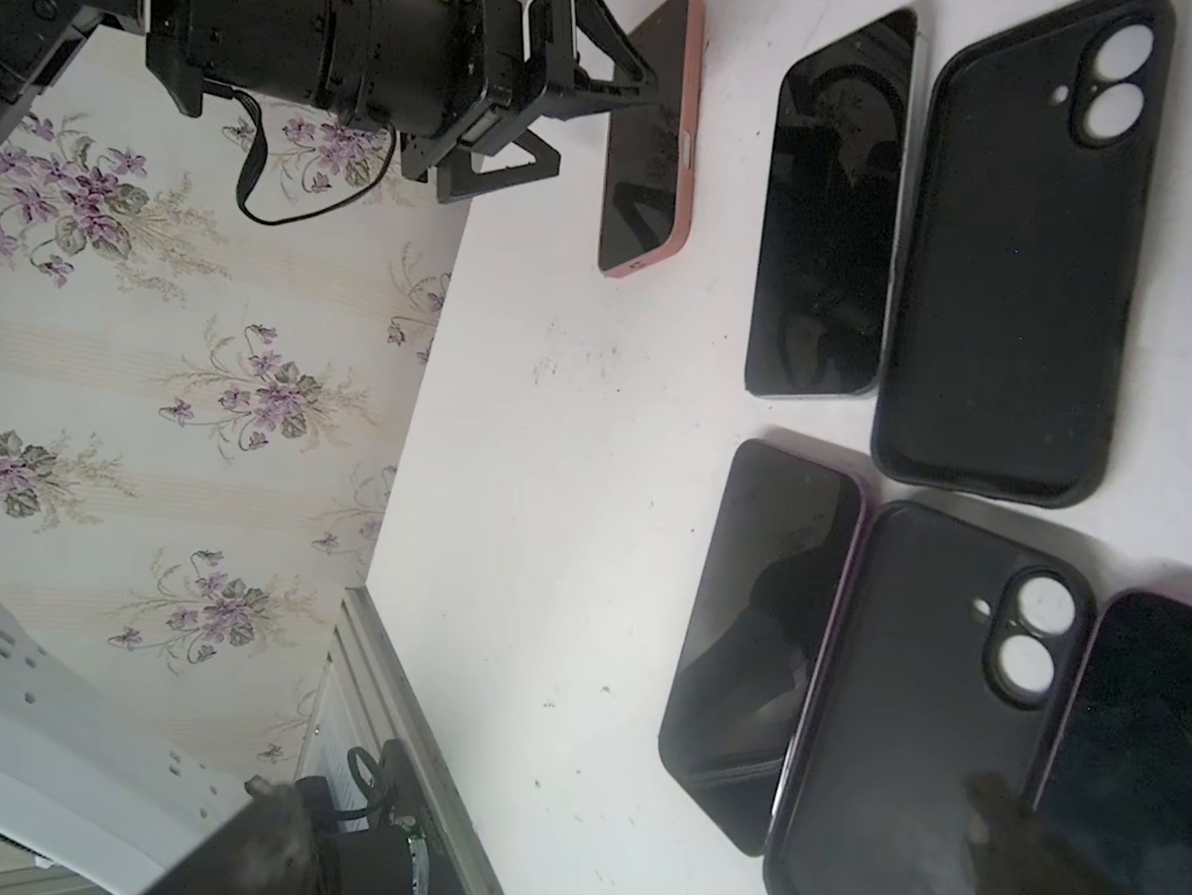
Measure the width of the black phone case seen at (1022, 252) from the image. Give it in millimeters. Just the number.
73
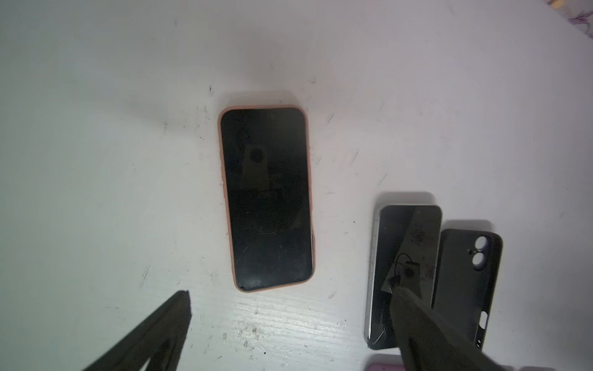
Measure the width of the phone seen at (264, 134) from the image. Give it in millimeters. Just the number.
73
